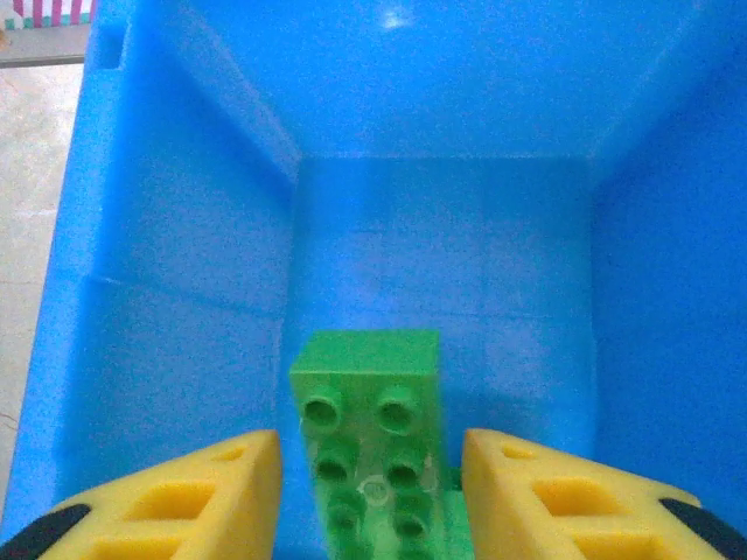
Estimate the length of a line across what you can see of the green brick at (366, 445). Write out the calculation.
True size ≈ 2.8 cm
Endpoints: (307, 450), (443, 440)
Size in pixels = √((443 - 307)² + (450 - 440)²) = 136 px
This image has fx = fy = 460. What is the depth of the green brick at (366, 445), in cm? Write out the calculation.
Distance from the camera = focal length · true size / size in pixels = 460 · 2.8 / 136 = 9.5 cm
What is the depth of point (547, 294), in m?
0.180
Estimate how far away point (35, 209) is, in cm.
23.2
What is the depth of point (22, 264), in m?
0.228
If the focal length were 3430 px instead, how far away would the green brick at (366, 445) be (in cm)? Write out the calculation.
Distance from the camera = focal length · true size / size in pixels = 3430 · 2.8 / 136 = 70.6 cm
